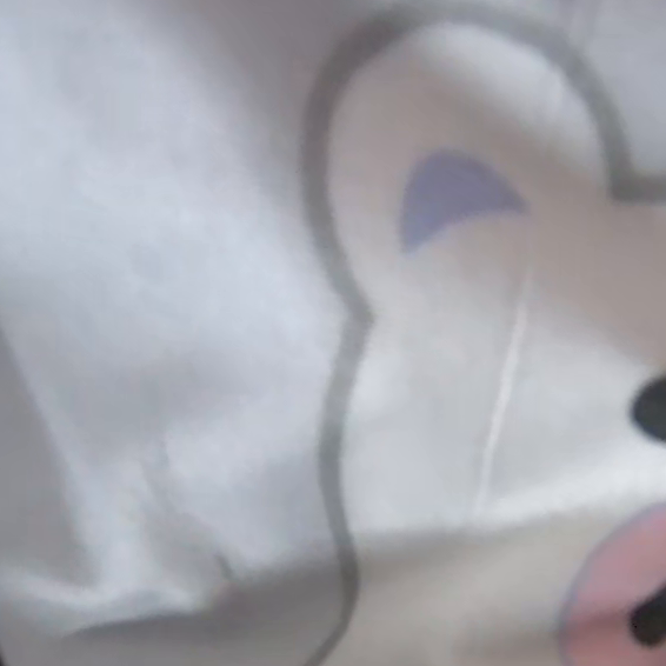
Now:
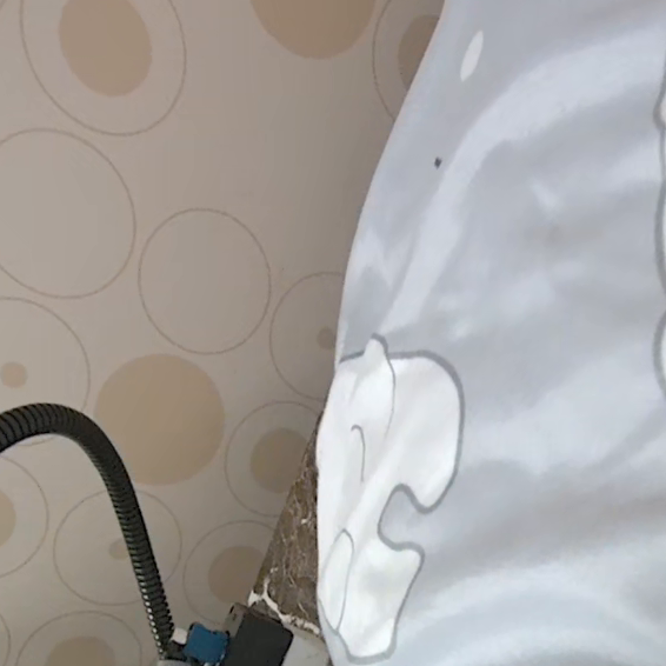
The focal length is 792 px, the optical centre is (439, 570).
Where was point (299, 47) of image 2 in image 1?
out of view
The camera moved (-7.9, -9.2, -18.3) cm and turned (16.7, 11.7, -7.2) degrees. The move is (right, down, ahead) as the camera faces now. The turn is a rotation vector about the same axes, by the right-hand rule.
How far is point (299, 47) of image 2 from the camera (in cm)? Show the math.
In image 1: out of view, so can't triangulate
Depth ≈ 59.6 cm
